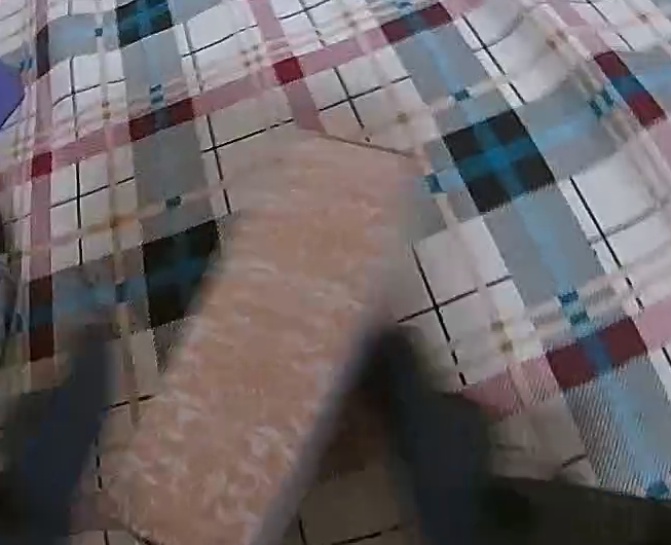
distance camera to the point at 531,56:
15.9 cm.
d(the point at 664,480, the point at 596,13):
12.2 cm.
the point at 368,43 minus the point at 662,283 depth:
5.1 cm.
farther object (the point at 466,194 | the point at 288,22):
The point at 288,22.
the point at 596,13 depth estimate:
15.7 cm.
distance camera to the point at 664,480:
10.9 cm.
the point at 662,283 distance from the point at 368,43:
10.7 cm.
